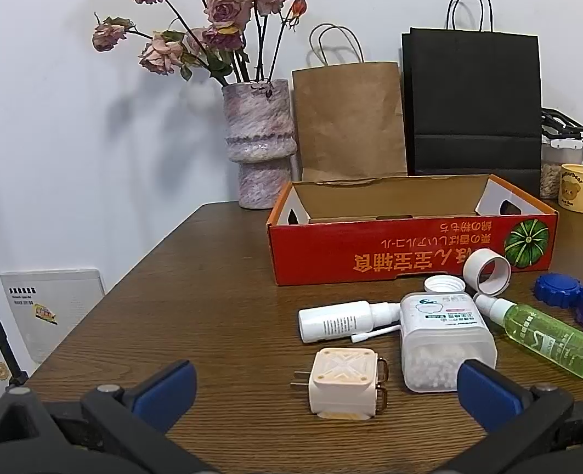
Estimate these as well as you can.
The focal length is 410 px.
I'm checking: the spot at pixel (406, 271) further than 0.8 m from the camera? (Y/N) N
I'm checking: the spot at pixel (64, 29) further than 1.7 m from the camera? (Y/N) N
I'm checking: the spot at pixel (461, 226) further than 0.5 m from the camera? (Y/N) N
I'm checking: the spot at pixel (542, 175) further than 1.4 m from the camera? (Y/N) N
